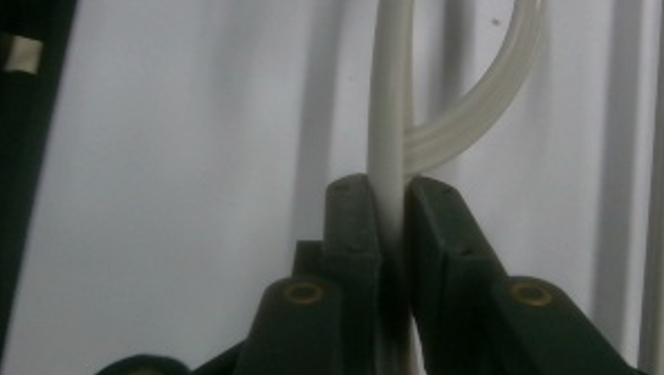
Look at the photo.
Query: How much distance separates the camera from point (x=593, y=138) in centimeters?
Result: around 15.0 centimeters
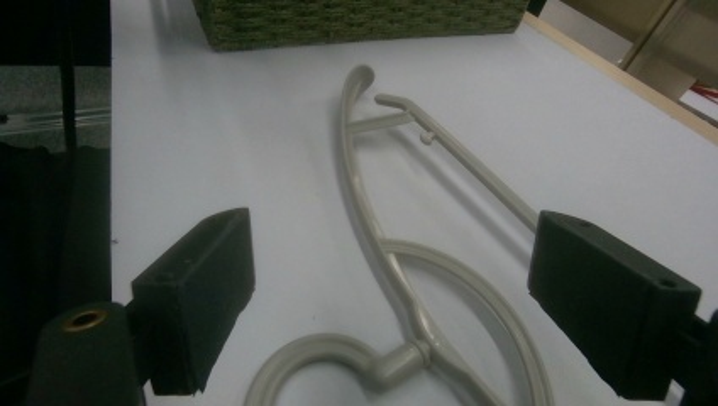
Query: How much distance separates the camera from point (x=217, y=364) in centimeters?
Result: around 15.9 centimeters
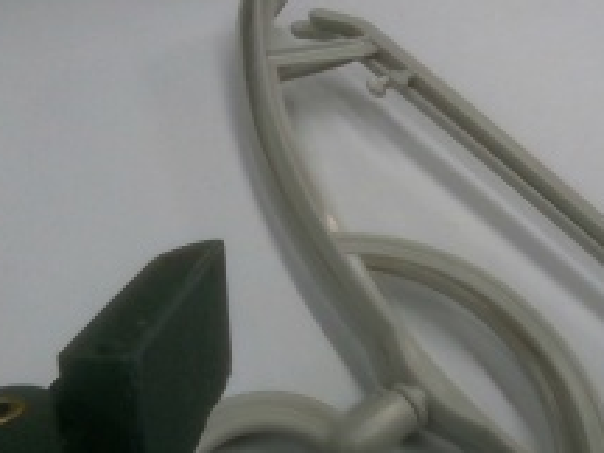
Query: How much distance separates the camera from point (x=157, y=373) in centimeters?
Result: around 7.6 centimeters
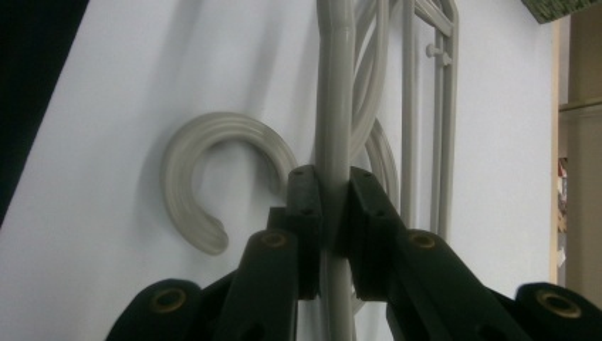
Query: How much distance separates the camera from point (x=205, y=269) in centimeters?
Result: around 14.8 centimeters
